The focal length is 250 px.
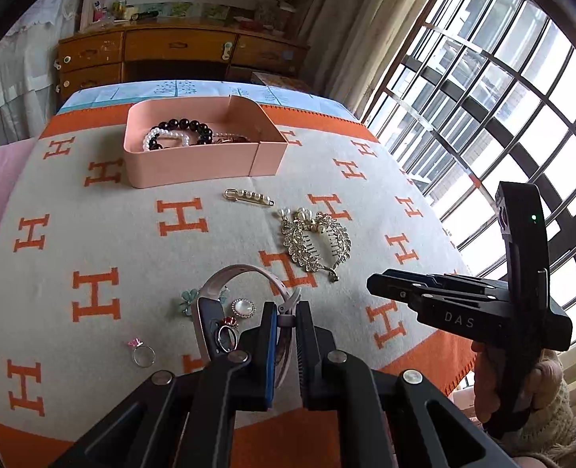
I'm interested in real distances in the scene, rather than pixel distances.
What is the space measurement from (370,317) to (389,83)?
1024 millimetres

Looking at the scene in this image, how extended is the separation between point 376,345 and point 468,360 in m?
0.172

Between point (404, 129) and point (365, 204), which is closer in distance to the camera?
point (365, 204)

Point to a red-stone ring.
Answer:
(225, 330)

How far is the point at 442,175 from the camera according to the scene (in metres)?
0.694

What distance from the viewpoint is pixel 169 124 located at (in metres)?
0.280

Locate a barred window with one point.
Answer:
[502, 111]

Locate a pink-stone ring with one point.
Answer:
(142, 352)

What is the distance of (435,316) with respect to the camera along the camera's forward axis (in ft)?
0.404

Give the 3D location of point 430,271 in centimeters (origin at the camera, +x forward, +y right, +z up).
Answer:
(29.9, 20.1, -4.9)

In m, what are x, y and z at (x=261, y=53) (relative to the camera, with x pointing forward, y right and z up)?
(0.880, -0.110, 0.822)

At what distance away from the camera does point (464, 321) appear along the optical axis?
0.359 feet

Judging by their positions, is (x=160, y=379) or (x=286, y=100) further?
(x=286, y=100)

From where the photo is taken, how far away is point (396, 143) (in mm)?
878

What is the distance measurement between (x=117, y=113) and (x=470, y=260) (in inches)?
37.46

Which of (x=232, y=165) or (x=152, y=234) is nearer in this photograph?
(x=152, y=234)

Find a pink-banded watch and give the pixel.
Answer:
[237, 270]

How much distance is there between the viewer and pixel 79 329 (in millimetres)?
124

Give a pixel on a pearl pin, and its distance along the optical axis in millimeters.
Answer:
(249, 197), 258 millimeters

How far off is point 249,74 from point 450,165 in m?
0.928

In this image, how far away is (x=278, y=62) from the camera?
3.088ft

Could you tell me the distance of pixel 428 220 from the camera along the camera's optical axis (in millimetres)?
377

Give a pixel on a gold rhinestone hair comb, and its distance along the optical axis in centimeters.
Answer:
(315, 241), 25.4 centimeters
